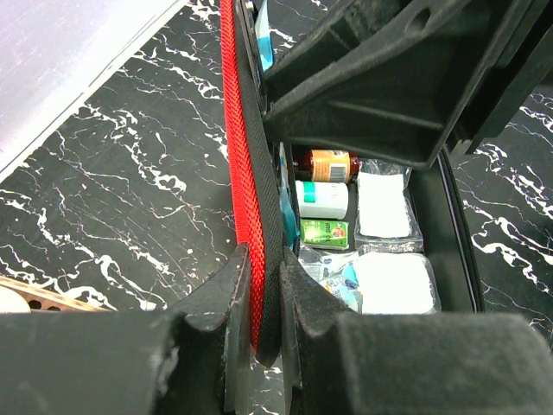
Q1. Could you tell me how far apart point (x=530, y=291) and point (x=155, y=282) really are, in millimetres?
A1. 483 mm

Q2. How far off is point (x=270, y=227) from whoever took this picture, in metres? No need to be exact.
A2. 0.12 m

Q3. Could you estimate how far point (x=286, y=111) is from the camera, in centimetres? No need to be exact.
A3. 15 cm

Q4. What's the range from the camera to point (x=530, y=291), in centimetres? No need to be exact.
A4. 44 cm

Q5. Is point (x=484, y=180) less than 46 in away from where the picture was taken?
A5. yes

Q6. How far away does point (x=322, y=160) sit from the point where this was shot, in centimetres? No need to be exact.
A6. 42 cm

